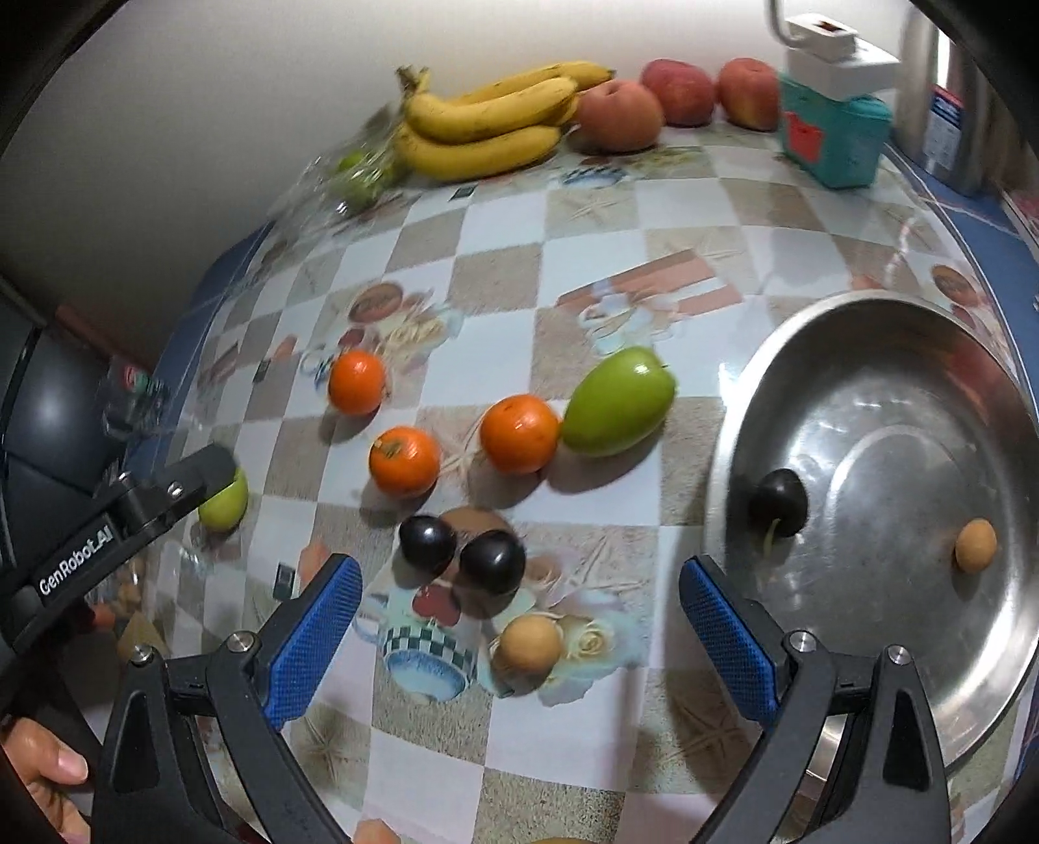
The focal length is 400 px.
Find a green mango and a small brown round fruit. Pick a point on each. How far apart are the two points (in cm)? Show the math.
Green mango: pixel (622, 400), depth ~ 15.5 cm
Small brown round fruit: pixel (532, 643), depth ~ 14.4 cm
Difference across the image ~ 10.3 cm
Depth difference = 15.5 - 14.4 = 1.1 cm
Straight-line distance = sqrt(difference across the image**2 + depth difference**2) = sqrt(10.3**2 + 1.1**2) = 10.4 cm
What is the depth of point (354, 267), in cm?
31.4
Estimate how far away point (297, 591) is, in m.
0.21
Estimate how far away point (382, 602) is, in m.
0.19
